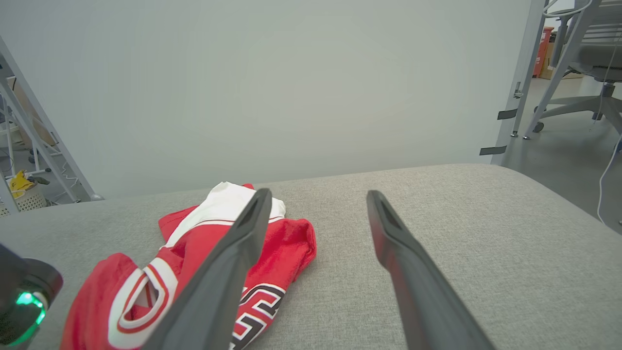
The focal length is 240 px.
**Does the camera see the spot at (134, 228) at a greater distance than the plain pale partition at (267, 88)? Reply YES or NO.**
NO

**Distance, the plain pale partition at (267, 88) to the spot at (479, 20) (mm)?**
465 millimeters

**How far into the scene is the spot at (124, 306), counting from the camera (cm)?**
17.8 centimeters

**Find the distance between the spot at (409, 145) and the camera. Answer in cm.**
60.7 centimeters

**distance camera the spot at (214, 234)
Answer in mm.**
237 millimeters

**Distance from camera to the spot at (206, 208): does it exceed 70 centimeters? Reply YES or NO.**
NO

